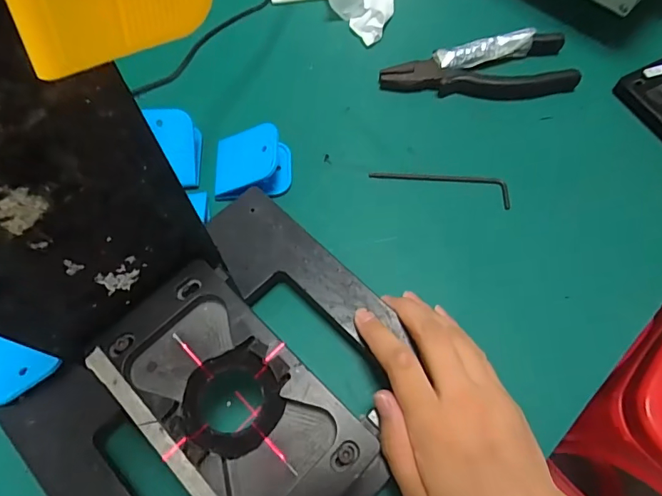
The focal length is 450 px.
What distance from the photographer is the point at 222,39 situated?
15.22 inches

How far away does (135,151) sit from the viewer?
163 millimetres

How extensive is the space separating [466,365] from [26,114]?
22.4 cm

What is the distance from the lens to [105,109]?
0.470ft

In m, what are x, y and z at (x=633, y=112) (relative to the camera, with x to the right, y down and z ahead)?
(0.241, -0.108, 0.352)

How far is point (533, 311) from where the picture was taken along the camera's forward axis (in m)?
0.435

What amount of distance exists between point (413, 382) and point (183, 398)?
0.113 metres

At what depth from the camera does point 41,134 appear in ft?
0.440

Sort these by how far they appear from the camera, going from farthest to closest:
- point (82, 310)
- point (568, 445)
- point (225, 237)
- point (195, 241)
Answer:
point (568, 445)
point (225, 237)
point (195, 241)
point (82, 310)

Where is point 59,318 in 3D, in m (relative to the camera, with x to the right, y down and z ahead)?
(-0.116, 0.030, 0.196)

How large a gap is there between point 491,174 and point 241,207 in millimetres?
271

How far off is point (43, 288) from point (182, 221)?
0.203ft

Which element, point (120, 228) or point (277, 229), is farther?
point (277, 229)

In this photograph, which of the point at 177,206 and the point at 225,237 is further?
the point at 225,237

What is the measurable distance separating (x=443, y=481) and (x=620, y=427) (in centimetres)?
46.4

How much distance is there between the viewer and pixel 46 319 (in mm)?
191

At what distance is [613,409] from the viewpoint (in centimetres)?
55.8

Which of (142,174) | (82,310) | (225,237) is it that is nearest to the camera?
(142,174)

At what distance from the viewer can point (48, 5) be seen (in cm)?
10.9

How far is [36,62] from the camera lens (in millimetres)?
118

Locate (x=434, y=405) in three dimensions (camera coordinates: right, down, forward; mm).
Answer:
(53, 80, 229)

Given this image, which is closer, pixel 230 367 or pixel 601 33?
pixel 230 367

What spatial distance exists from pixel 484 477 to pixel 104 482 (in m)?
0.193
